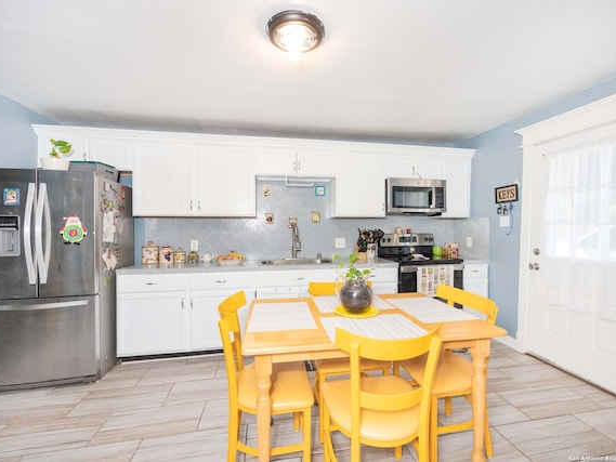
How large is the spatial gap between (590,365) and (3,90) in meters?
5.22

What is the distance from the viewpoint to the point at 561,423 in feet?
6.19

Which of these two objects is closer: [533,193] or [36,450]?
[36,450]

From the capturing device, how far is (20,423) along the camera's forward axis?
1.99m

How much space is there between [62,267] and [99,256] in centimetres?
25

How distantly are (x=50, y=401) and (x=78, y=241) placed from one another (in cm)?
120

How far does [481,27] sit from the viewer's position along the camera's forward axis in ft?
5.29

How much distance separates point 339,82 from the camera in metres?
2.25

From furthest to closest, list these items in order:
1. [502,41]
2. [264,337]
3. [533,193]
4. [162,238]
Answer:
[162,238] > [533,193] > [502,41] > [264,337]

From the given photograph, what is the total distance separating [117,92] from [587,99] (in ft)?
12.6

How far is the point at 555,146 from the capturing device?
8.48 ft

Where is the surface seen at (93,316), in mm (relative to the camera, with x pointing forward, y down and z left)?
(2472, 702, 1756)

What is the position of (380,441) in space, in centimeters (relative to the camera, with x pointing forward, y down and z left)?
(120, 86, -30)

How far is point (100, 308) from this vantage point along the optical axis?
8.26 feet

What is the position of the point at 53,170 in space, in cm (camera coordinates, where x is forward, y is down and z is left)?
(239, -48, 201)

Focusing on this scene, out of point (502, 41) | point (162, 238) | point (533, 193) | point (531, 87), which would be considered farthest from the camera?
point (162, 238)

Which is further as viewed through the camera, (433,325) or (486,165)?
(486,165)

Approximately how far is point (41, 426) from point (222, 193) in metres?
2.24

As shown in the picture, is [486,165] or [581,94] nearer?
[581,94]

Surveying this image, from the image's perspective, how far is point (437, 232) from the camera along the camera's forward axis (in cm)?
398

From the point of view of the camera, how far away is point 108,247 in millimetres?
2680

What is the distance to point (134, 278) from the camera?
9.24 feet

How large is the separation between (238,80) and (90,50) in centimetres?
92
